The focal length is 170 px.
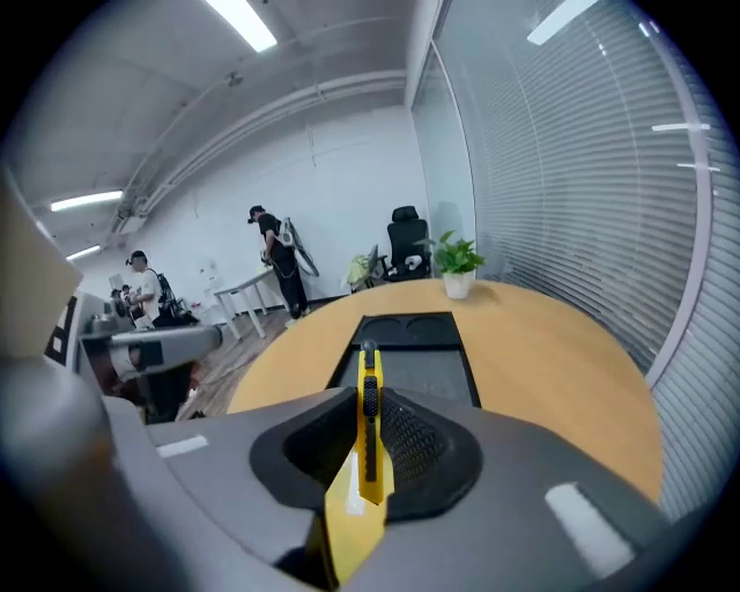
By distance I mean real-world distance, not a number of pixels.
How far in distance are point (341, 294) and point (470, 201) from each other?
212.5 centimetres

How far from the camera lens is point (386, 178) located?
200.4 cm

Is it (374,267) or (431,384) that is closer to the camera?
(431,384)

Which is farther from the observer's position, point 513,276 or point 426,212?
point 426,212

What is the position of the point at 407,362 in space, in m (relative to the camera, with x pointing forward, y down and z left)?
(0.270, 0.105, -0.060)

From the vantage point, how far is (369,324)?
370 millimetres

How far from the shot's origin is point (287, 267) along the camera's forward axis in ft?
6.49

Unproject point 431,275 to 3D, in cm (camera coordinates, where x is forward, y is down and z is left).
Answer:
(216.8, -28.2, -78.5)

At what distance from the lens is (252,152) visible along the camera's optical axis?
6.132 feet

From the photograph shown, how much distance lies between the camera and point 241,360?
5.390ft

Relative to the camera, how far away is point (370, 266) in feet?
6.58

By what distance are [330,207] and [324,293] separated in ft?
4.20

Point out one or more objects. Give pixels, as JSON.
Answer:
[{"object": "yellow utility knife", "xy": [368, 429]}]

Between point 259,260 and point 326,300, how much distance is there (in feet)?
4.25

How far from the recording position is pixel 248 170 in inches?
78.12

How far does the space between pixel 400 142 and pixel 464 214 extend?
1.58 meters

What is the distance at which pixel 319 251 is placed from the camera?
2.45m
